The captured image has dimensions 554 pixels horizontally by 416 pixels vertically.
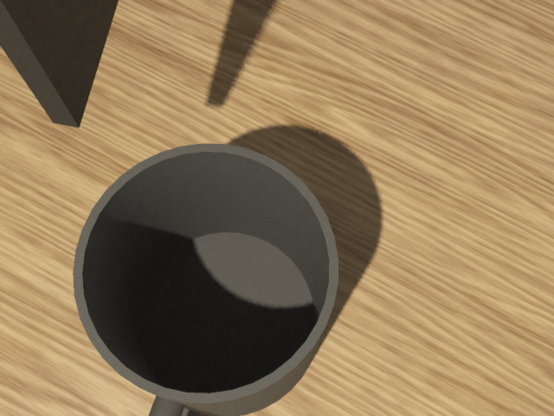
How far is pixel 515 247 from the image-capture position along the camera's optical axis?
0.355m

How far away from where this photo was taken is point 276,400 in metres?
0.327

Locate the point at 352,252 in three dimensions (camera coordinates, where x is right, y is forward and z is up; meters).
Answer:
(0.035, 0.354, -0.021)

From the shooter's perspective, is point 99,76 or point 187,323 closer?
point 187,323

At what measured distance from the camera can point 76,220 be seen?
35.9 cm

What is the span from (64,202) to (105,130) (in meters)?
0.040

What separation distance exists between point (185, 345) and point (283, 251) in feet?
0.197

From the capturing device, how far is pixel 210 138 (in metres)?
0.371

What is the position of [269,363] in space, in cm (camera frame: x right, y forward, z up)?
(-0.3, 33.5, -6.8)

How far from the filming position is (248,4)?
393 millimetres

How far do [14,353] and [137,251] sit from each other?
0.082 metres

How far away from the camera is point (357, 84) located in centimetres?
38.0

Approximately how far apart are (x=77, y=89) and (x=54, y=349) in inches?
6.35

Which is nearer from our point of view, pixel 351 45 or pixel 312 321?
pixel 312 321

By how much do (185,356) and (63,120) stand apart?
0.147 metres

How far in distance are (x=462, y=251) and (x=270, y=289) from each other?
0.090 meters

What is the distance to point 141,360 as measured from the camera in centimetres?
31.9

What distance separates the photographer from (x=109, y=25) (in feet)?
0.771

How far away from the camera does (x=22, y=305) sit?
34.7 centimetres

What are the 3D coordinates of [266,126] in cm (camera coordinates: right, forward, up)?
(-0.5, 37.3, 3.9)

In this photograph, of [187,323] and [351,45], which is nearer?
[187,323]
